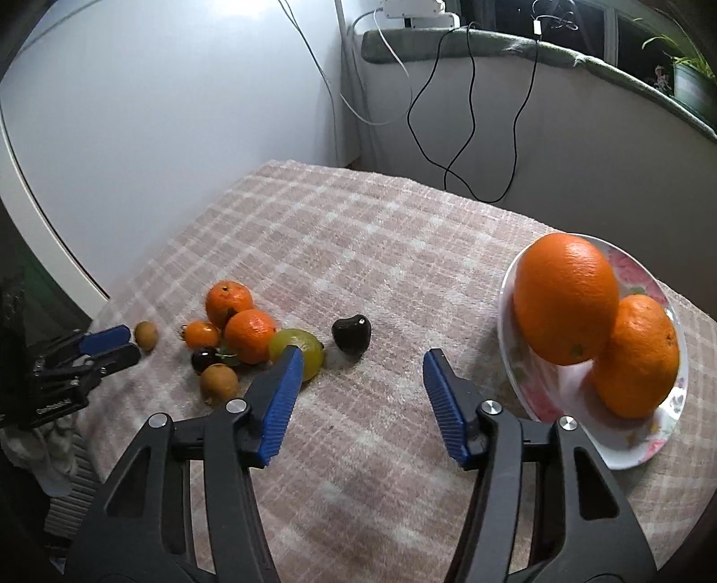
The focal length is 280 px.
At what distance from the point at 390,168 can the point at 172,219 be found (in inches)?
19.11

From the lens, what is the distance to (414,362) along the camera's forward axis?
169 mm

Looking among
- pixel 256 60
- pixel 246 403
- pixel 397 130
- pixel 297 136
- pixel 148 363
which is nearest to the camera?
pixel 246 403

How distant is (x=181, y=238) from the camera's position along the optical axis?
1.001 ft

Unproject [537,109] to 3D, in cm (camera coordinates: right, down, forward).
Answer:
(30.6, -29.9, 33.2)

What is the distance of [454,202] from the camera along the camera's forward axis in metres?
0.273

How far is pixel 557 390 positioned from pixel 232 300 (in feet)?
0.757

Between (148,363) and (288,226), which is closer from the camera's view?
(148,363)

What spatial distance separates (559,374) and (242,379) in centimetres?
21.3

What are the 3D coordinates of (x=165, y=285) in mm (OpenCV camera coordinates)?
(-215, 3, 250)

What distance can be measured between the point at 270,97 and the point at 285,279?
1.191 ft

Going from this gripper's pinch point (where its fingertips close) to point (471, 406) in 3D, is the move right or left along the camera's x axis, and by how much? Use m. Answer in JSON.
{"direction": "right", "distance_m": 0.035}

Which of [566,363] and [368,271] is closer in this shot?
[566,363]

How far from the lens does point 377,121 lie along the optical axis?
0.550m

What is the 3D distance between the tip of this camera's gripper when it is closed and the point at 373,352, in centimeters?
5.0

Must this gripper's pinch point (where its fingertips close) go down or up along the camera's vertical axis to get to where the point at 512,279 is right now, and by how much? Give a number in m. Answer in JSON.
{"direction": "up", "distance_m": 0.039}

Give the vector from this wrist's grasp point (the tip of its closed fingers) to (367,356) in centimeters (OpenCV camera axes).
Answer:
(0.4, 1.1, 4.7)

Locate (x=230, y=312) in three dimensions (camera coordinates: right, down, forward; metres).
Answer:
(-0.096, 0.022, 0.187)

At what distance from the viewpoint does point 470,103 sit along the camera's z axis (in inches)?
15.34

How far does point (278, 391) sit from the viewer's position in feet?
0.271

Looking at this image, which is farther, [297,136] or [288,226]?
[297,136]

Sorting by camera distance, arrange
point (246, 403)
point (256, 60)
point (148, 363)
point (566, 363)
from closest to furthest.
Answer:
point (246, 403)
point (566, 363)
point (148, 363)
point (256, 60)

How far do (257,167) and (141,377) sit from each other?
1.157ft

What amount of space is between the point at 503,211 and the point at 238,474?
297mm

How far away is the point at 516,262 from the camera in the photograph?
0.545ft

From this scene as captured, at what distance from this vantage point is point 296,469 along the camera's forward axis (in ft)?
0.427

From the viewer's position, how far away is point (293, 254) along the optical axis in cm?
25.0
